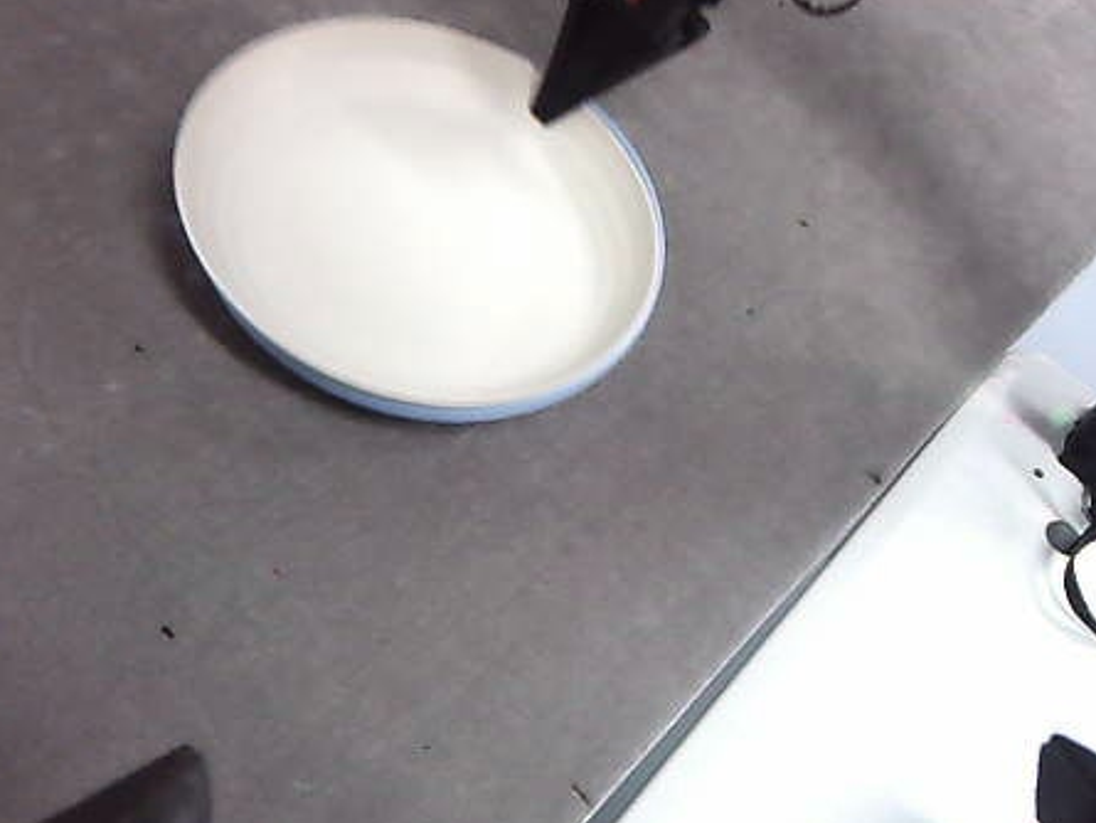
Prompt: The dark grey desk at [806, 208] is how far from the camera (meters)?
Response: Approx. 0.628 m

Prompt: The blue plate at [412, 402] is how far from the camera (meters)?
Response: Approx. 0.455 m

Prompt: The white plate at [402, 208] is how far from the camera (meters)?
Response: Approx. 0.515 m

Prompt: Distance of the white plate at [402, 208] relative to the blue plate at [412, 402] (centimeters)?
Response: Approx. 11.3 cm

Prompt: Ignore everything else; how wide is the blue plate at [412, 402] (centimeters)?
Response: Approx. 21.7 cm

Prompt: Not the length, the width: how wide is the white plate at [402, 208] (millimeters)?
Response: Approx. 216 mm

